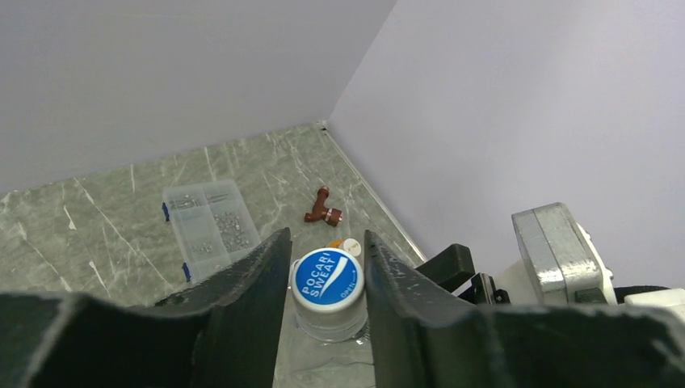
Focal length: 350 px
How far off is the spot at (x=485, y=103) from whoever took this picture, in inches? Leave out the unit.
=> 27.5
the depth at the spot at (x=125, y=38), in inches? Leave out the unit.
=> 18.5
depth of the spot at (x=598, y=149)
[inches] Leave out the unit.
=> 23.4
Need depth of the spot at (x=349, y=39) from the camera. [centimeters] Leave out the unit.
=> 76.8
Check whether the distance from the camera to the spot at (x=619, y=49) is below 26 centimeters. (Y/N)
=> N
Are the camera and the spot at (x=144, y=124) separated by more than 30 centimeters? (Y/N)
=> Y
